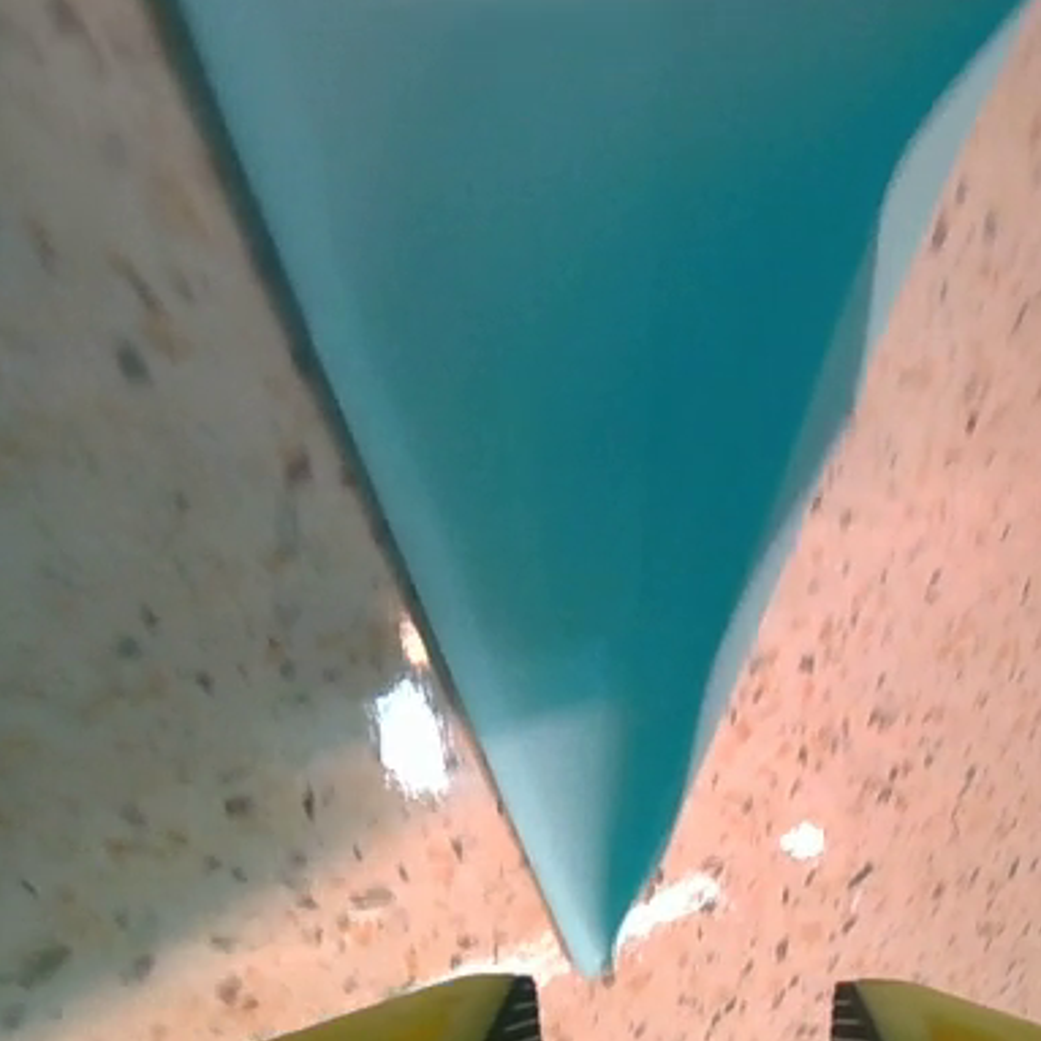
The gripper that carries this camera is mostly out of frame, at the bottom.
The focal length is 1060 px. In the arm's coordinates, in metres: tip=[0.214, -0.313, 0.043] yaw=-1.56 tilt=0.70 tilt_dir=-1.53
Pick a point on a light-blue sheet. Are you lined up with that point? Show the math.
Light-blue sheet: pixel (591, 237)
Where the gripper would land if lowered straight down: (481, 838)
Offset right in the picture ≈ 0.018 m
Offset up in the picture ≈ 0.062 m
Picture right, in the arm's axes = (cos(yaw), sin(yaw)) = (cos(-1.56), sin(-1.56)) = (0.011, -1.000)
Picture up, in the arm's axes = (-sin(yaw), cos(yaw)) = (1.000, 0.011)
Move = offset right · picture right + offset up · picture up = 0.018 · (0.011, -1.000) + 0.062 · (1.000, 0.011) = (0.062, -0.017) m
Goal = tip + move = (0.214, -0.313) + (0.062, -0.017) = (0.276, -0.330) m
Length of the move = √(0.062² + (-0.017)²) = 0.064 m
Lined up (within 0.02 m)? 0.064 ≥ 0.02, so no
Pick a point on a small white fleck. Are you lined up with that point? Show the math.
Small white fleck: pixel (800, 841)
Where the gripper would land if lowered straight down: (481, 838)
Offset right in the picture ≈ 0.051 m
Offset up in the picture ≈ -0.025 m
Picture right, in the arm's axes = (cos(yaw), sin(yaw)) = (cos(-1.56), sin(-1.56)) = (0.011, -1.000)
Picture up, in the arm's axes = (-sin(yaw), cos(yaw)) = (1.000, 0.011)
Move = offset right · picture right + offset up · picture up = 0.051 · (0.011, -1.000) + (-0.025) · (1.000, 0.011) = (-0.024, -0.051) m
Goal = tip + move = (0.214, -0.313) + (-0.024, -0.051) = (0.190, -0.364) m
Length of the move = √((-0.024)² + (-0.051)²) = 0.056 m
Lined up (within 0.02 m)? 0.056 ≥ 0.02, so no
